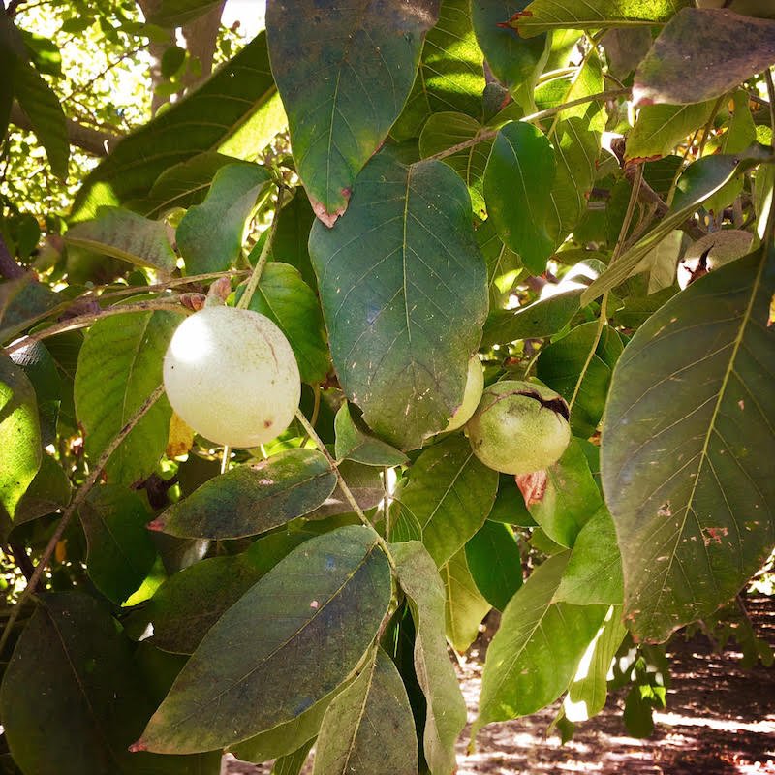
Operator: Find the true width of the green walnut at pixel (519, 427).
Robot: 4.5 centimeters
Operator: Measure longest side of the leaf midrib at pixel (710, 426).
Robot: 14.0 centimeters
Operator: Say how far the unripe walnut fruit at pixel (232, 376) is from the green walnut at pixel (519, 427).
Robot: 16.6 centimeters
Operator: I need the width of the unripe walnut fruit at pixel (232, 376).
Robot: 4.6 centimeters
